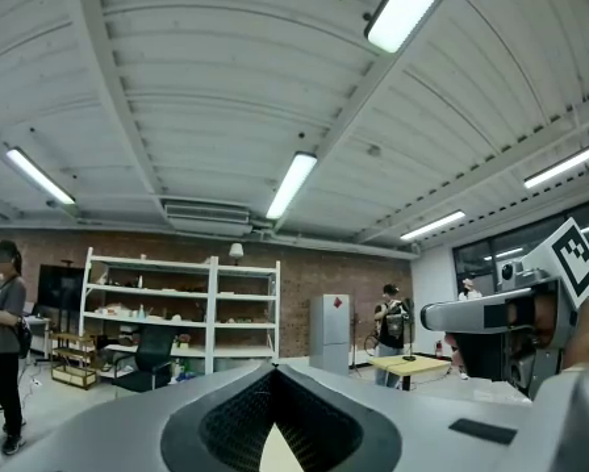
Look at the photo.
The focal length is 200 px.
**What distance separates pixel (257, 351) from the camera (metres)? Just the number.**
2.617

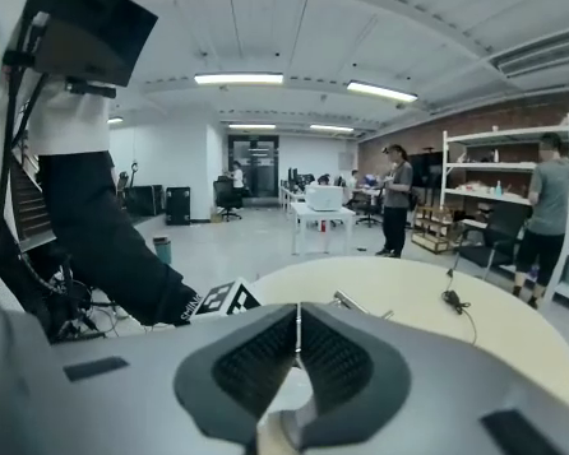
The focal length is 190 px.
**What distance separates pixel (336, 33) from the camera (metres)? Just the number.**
1.529

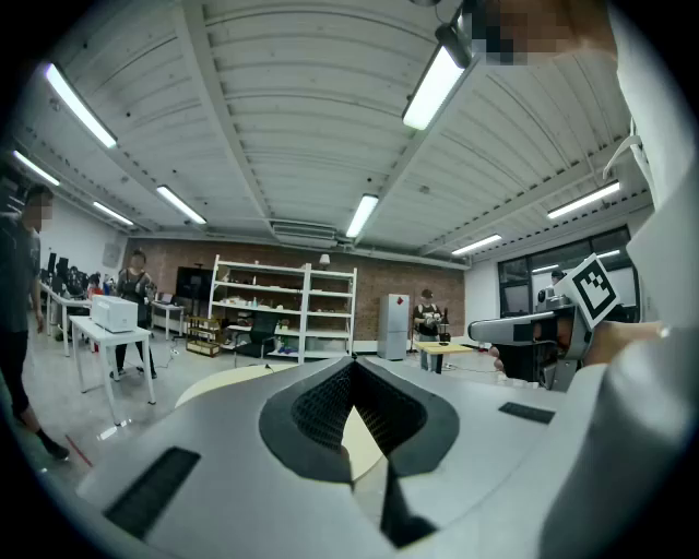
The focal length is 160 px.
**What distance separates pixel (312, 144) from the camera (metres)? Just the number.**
1.472

